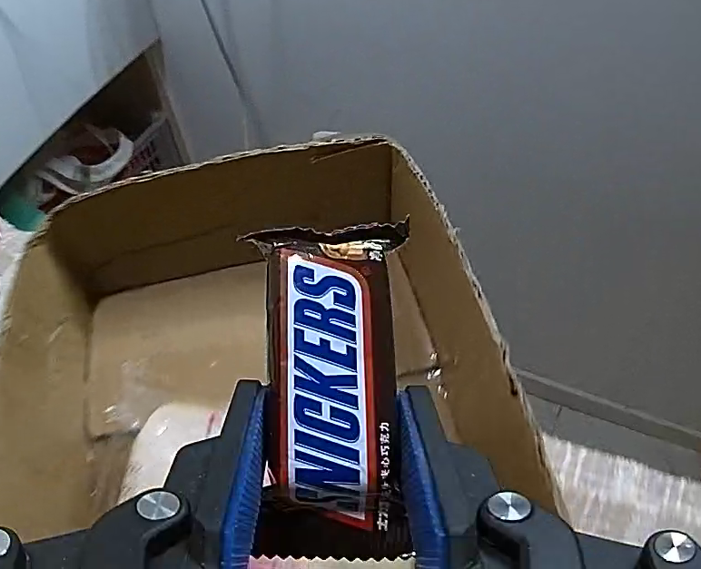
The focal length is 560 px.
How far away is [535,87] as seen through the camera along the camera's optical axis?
49.3 cm

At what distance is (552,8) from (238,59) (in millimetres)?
383

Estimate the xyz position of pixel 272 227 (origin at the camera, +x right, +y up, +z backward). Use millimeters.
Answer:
(-36, 26, -255)

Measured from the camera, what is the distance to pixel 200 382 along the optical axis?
0.229m

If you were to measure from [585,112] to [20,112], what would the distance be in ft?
1.911

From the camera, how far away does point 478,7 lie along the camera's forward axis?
0.454 metres

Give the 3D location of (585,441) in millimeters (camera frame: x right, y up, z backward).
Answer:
(386, -260, -840)

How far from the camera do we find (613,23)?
40.3 cm

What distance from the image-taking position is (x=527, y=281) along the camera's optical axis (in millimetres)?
708

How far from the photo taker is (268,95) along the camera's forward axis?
66.2 cm

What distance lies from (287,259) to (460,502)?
59 mm

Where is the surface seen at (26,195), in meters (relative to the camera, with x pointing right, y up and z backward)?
(-0.439, 0.117, -0.664)

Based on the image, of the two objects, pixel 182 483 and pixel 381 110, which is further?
pixel 381 110

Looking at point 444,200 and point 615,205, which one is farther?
point 444,200

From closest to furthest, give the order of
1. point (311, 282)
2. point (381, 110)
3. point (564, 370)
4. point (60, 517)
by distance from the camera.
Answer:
point (311, 282), point (60, 517), point (381, 110), point (564, 370)

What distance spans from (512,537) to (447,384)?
15.0 cm

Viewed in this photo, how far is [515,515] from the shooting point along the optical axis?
0.076 metres

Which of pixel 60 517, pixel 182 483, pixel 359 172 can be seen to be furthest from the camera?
pixel 359 172

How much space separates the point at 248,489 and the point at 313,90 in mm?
597

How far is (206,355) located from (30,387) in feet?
0.257

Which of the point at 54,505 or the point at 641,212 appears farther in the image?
the point at 641,212

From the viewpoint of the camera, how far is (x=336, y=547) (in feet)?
0.328

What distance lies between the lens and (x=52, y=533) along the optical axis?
0.170 metres
